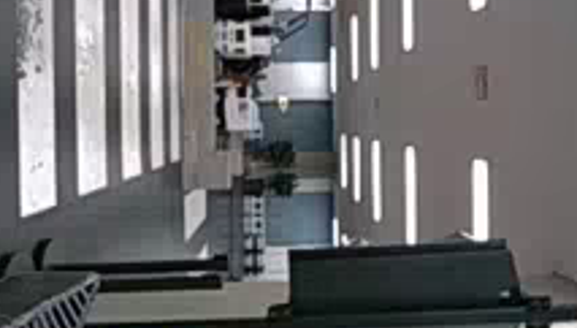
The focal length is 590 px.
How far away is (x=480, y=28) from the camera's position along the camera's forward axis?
4.45 meters

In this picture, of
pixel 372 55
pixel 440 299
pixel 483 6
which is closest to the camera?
pixel 440 299

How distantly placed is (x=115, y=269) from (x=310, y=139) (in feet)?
37.61

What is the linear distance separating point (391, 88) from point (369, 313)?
6.42 metres

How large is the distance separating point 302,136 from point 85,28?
10.58 metres

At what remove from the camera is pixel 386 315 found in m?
1.75

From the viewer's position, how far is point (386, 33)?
804.6 centimetres

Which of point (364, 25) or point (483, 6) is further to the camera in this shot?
point (364, 25)

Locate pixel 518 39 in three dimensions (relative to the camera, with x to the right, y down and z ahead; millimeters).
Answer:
(1501, -814, 3725)

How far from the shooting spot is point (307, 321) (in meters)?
1.74

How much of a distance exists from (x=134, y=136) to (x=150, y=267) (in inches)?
86.38

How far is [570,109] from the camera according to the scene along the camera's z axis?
309.3 cm

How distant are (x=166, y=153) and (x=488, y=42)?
3240 mm

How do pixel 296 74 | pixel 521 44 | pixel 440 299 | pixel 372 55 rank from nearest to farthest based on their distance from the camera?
1. pixel 440 299
2. pixel 521 44
3. pixel 372 55
4. pixel 296 74

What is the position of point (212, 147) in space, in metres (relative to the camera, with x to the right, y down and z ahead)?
(-0.939, -0.213, 7.369)

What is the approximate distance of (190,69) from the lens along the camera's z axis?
7392 millimetres

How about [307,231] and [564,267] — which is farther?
[307,231]

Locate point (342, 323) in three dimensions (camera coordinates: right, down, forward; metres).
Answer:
(0.161, 0.467, 1.745)

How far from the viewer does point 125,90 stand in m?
4.34

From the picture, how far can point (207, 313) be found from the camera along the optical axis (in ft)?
9.02

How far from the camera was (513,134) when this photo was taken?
3.89m

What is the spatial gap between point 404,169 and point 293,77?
714.5cm

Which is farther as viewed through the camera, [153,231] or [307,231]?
[307,231]
